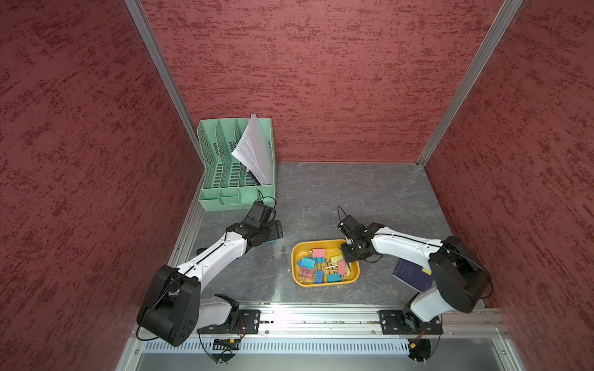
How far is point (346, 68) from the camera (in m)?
0.87
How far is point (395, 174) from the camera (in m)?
1.19
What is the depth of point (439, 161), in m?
1.12
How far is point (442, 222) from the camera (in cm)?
101.3
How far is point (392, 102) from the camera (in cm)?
98.8
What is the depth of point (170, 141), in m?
0.94
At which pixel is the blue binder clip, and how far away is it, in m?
(319, 275), 0.835 m
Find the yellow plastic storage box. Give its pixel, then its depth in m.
(314, 262), 0.838 m
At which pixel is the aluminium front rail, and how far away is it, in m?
(351, 321), 0.769 m
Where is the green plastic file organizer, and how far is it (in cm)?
(238, 155), 90.1 cm
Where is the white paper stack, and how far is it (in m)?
(254, 150), 0.958 m
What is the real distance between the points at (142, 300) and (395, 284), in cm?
90.8
